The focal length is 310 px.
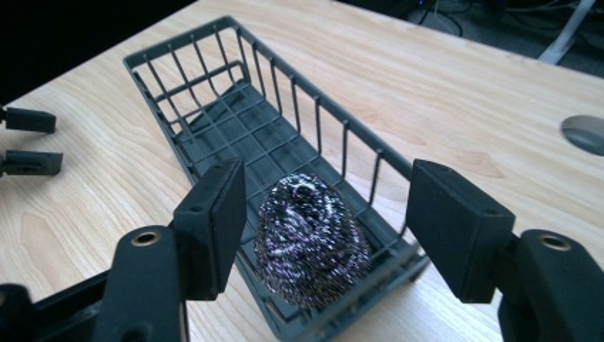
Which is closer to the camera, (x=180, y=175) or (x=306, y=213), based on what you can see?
(x=306, y=213)

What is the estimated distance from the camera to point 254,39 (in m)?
0.23

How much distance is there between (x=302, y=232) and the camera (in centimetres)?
13.4

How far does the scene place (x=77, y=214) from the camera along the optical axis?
27.5 cm

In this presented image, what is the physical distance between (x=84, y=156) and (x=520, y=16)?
187.9cm

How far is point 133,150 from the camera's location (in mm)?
314

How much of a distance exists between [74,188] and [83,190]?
0.035 ft

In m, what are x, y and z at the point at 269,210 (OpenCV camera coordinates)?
(-0.015, 0.018, 0.145)

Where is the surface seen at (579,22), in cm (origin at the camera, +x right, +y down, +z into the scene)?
(105.9, -56.7, 117.7)

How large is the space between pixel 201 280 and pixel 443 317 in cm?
18.1

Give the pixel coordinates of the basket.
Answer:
[214, 79]

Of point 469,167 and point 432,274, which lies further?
point 469,167

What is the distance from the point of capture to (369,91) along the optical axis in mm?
332

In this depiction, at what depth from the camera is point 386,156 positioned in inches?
6.07

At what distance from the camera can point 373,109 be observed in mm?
315

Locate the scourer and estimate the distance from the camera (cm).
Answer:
[309, 235], 13.3 cm

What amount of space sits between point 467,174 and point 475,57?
16.9 cm

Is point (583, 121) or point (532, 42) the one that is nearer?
point (583, 121)

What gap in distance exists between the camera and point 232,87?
0.29m
